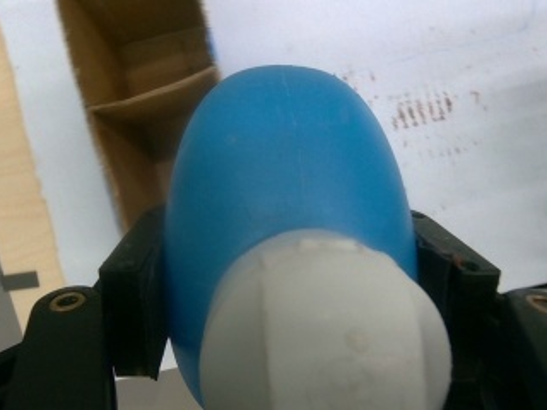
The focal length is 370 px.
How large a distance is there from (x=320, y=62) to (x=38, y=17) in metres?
0.328

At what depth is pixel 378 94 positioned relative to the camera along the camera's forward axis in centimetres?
43.6

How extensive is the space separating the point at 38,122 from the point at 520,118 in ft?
1.852

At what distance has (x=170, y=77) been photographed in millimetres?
403

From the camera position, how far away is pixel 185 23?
1.257 ft

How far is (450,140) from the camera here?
450 millimetres

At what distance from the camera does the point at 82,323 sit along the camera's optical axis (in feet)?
0.203

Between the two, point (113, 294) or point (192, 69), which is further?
point (192, 69)

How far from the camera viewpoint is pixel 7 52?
15.86 inches

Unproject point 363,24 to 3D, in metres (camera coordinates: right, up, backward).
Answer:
(0.100, 0.203, -0.426)

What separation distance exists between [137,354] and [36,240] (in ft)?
1.457

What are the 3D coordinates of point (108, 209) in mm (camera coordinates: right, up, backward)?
(-197, -5, -429)

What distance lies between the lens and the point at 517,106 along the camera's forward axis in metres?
0.454

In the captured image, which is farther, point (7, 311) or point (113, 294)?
point (7, 311)

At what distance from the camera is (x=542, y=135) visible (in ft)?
1.509

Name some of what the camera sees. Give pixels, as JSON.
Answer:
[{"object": "white cap", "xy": [322, 328]}]

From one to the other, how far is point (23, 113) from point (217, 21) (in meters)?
0.250

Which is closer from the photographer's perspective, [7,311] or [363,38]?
[363,38]
